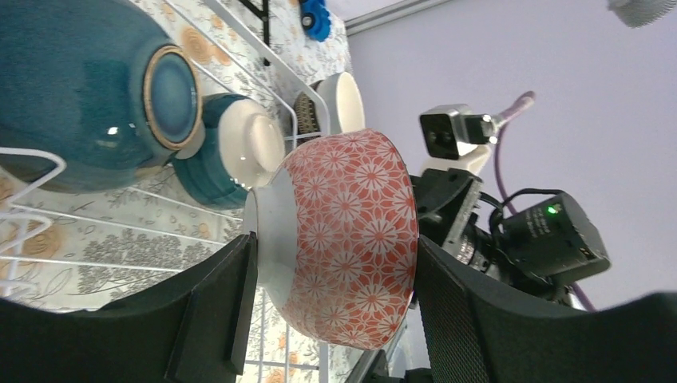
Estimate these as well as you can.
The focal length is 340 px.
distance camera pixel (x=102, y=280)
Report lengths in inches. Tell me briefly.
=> Roughly 10.2 inches.
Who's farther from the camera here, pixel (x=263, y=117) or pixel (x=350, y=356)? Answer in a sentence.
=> I think pixel (x=350, y=356).
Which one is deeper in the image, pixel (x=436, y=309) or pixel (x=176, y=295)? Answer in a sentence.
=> I think pixel (x=436, y=309).
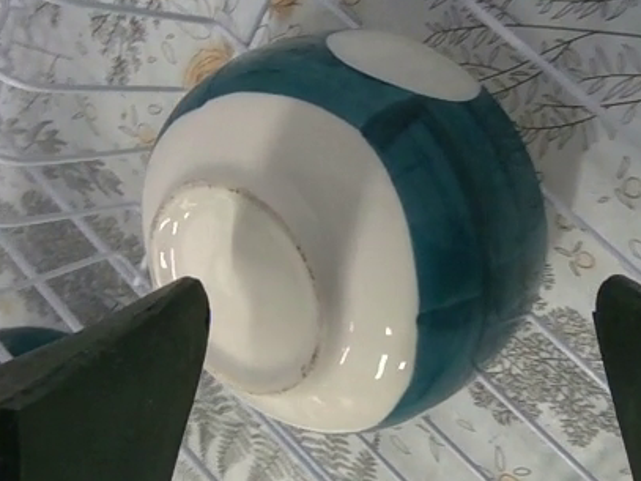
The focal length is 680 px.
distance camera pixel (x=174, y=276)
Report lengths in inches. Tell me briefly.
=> Roughly 7.0 inches.
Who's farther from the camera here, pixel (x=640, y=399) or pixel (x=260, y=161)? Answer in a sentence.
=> I think pixel (x=260, y=161).
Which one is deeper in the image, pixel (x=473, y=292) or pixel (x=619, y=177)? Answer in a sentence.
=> I think pixel (x=619, y=177).
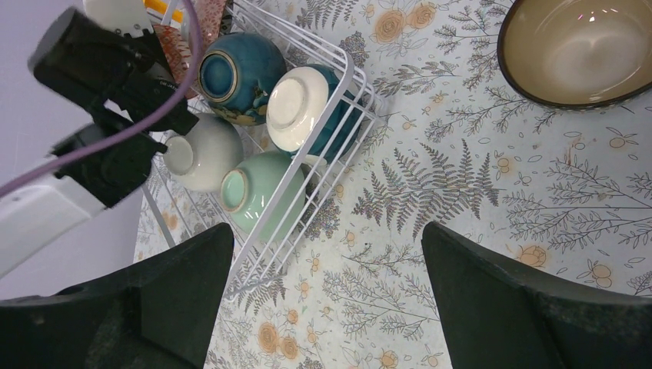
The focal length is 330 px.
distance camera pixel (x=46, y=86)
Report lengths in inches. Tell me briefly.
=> Roughly 10.9 inches.
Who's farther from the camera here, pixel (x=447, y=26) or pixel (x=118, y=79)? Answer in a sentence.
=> I think pixel (x=447, y=26).
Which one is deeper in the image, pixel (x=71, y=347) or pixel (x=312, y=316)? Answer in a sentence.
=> I think pixel (x=312, y=316).
